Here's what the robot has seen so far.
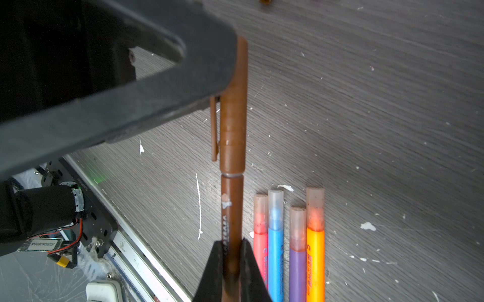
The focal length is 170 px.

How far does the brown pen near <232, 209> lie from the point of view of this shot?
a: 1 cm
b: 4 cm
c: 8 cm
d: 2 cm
c
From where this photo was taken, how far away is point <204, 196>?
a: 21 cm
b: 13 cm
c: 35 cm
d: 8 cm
a
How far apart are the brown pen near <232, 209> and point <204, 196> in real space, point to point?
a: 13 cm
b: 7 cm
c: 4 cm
a
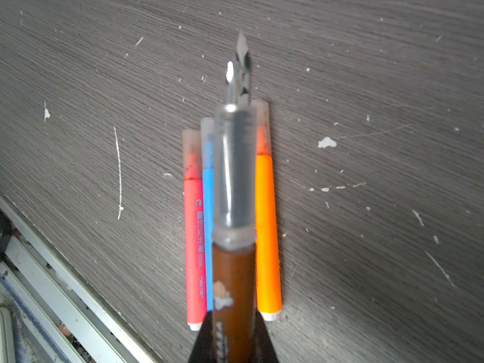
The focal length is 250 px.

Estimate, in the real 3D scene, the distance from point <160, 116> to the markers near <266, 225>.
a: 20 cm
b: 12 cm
b
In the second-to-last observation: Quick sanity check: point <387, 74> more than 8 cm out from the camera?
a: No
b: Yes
b
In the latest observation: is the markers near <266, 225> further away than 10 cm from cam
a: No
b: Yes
b
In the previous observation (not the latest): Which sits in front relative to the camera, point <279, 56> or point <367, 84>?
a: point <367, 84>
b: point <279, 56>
a
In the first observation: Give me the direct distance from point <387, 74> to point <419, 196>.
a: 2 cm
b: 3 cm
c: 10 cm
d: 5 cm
c
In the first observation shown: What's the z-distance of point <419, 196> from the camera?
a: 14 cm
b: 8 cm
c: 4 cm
a
